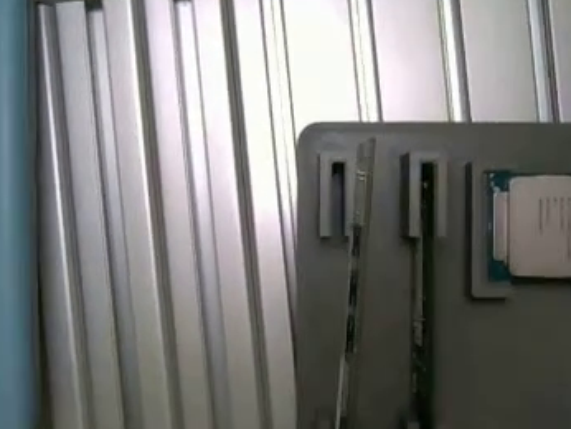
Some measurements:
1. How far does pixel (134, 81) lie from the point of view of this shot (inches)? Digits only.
11.6
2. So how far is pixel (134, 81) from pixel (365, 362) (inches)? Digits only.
6.4
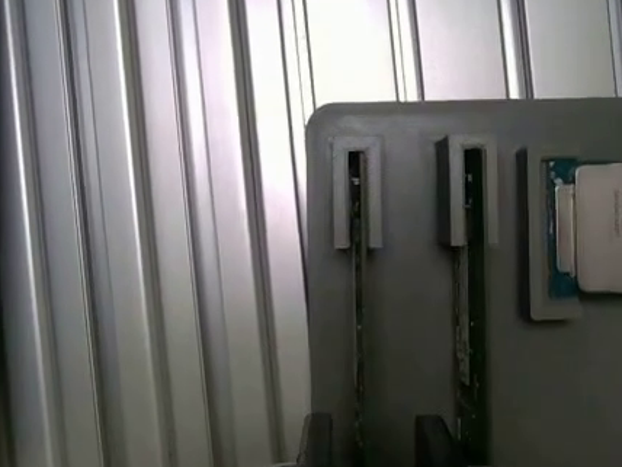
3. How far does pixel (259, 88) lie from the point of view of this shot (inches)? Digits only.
8.3
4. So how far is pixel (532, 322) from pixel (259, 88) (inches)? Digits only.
5.1
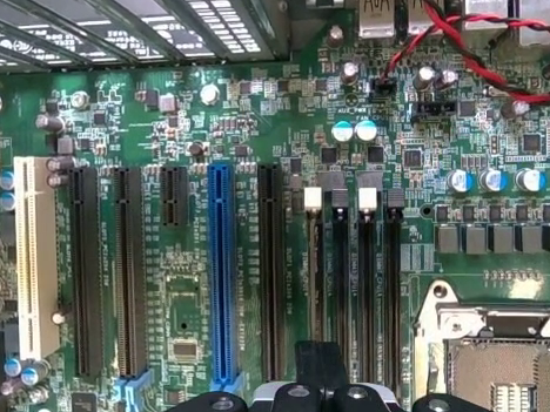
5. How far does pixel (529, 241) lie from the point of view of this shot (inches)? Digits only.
7.0
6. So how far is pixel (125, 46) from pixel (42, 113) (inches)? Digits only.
2.4
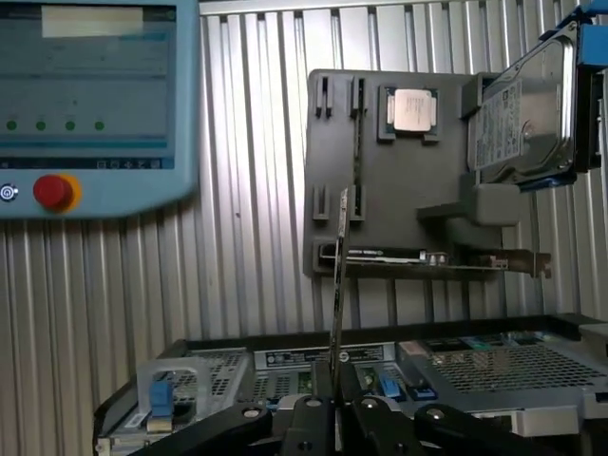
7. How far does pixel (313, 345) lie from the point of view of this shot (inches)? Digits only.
15.0
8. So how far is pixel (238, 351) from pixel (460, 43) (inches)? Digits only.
15.9
